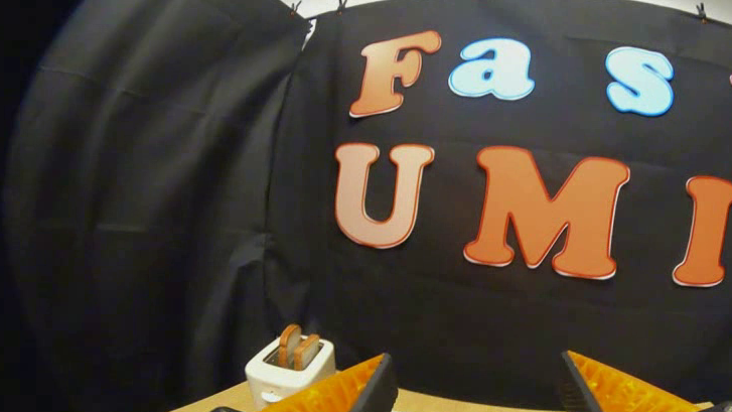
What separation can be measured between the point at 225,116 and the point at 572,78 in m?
1.052

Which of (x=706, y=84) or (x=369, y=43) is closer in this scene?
(x=706, y=84)

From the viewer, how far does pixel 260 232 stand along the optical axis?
43.21 inches

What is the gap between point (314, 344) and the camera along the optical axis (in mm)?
607

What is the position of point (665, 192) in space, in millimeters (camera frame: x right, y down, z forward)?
(665, -47, 522)

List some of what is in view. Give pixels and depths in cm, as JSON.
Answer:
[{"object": "white toaster", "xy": [288, 366], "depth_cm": 53.9}]

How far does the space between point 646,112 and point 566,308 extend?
0.606 metres

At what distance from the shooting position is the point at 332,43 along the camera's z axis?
1.112 m

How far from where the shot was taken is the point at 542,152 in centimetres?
69.5

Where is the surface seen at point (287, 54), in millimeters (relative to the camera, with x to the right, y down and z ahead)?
(-354, -650, 1137)

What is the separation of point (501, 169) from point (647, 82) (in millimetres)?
496

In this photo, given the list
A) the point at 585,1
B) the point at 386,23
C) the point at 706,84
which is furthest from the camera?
the point at 386,23

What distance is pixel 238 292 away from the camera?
101.9 cm

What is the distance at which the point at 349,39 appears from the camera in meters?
1.086

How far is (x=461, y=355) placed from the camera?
73.9cm

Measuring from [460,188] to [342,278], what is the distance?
45.5 cm

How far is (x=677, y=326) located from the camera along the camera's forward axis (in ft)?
1.505

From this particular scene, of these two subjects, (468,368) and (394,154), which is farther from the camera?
(394,154)
